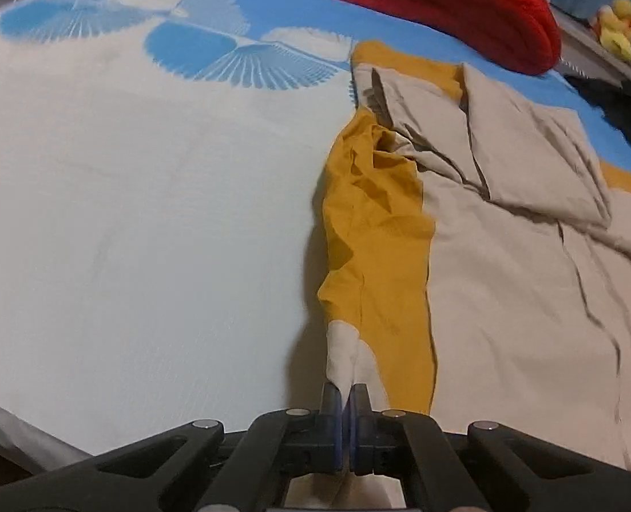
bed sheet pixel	(100,227)
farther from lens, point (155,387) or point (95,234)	point (95,234)
